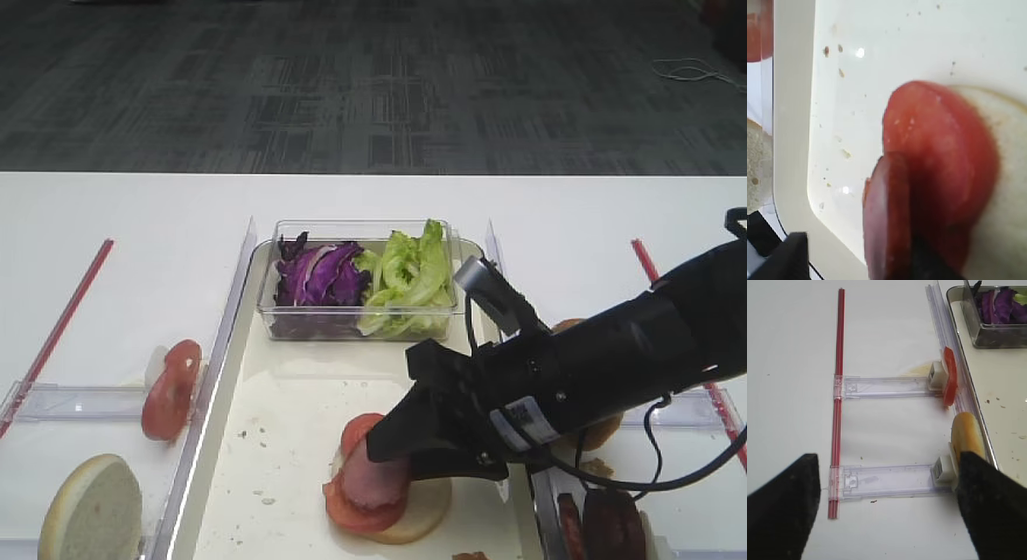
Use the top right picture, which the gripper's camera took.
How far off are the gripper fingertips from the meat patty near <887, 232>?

around 2.1 centimeters

